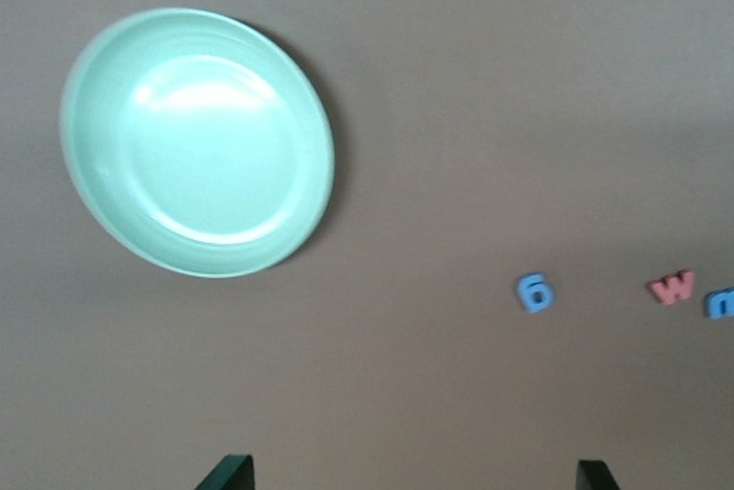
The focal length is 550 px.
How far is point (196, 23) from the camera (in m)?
0.390
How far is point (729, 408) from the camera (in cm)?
52.4
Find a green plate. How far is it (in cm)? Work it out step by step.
Pixel: (196, 139)
Opposite edges: (62, 142), (331, 142)
Span in pixels = 331 - 62 = 269 px
Actual span ≈ 19.9 cm
Depth = focal length × actual span / span in pixels = 550 × 19.9 / 269 = 40.7 cm
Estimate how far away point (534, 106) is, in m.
0.430
